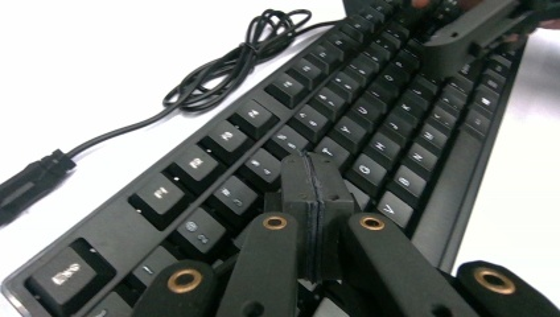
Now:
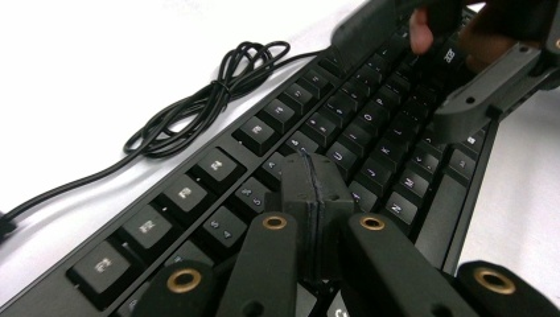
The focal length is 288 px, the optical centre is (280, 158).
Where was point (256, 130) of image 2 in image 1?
[287, 84]
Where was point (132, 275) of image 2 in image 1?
[186, 203]
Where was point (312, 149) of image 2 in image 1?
[337, 106]
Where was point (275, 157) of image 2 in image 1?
[306, 109]
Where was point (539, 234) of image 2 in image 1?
[548, 189]
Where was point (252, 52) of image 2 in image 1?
[275, 19]
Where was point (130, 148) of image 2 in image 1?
[168, 101]
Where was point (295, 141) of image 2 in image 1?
[323, 96]
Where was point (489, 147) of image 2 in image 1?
[502, 108]
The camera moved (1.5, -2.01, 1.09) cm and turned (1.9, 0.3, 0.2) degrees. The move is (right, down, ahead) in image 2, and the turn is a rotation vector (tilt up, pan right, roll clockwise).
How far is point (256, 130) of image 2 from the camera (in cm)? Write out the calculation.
Match in image 1: (287, 84)
Lens distortion: small
With the camera's turn undone = (287, 84) rotated by (-1.9, -0.3, -0.2) degrees = (285, 94)
Parallax in y = 94 - 130 = -36 px
Pixels from centre = 94 - 158 = -64 px
Depth = (focal length * move down - pixels from centre * move ahead) / parallax = (288 * (-2.01) - (-64) * 1.09) / (-36) = (-578.88 - (-69.76)) / (-36) = -509.12 / (-36) = 14.1 cm
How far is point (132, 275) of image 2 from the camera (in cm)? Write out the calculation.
Match in image 1: (186, 203)
Lens distortion: small
With the camera's turn undone = (186, 203) rotated by (-1.9, -0.3, -0.2) degrees = (184, 213)
Parallax in y = 213 - 275 = -62 px
Pixels from centre = 213 - 158 = 55 px
Depth = (focal length * move down - pixels from centre * move ahead) / parallax = (288 * (-2.01) - 55 * 1.09) / (-62) = (-578.88 - 59.95) / (-62) = -638.83 / (-62) = 10.3 cm
